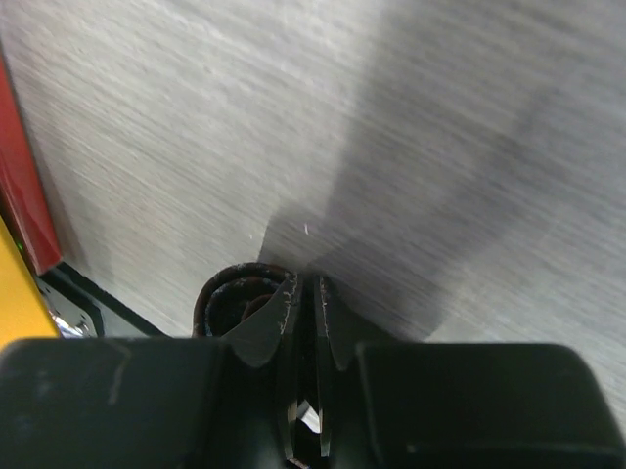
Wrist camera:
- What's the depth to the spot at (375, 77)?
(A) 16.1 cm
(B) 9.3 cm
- B
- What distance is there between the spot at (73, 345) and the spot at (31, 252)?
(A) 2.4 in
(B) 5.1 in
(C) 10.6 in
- C
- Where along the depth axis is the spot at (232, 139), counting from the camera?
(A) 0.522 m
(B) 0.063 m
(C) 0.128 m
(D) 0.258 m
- C
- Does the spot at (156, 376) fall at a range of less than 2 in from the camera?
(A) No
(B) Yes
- B
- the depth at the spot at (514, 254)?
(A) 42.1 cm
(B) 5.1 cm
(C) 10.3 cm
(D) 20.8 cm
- C
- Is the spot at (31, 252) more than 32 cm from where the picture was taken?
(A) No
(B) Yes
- A
